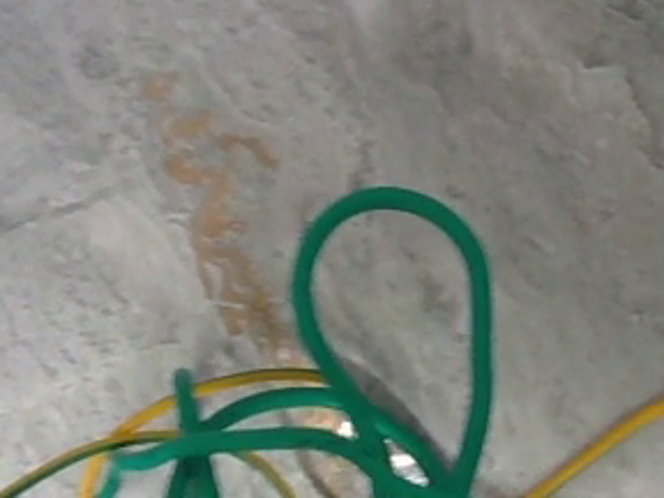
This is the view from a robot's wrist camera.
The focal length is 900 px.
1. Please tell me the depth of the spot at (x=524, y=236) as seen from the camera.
Looks like 12.6 cm.
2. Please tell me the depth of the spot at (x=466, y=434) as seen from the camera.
Looks like 13.1 cm.
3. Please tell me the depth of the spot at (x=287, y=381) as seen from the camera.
Looks like 14.5 cm.
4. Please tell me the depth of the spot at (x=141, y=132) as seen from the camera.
Looks like 15.4 cm.
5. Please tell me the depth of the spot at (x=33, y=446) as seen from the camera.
Looks like 17.1 cm.
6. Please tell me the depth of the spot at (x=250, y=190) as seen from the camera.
Looks like 14.5 cm.
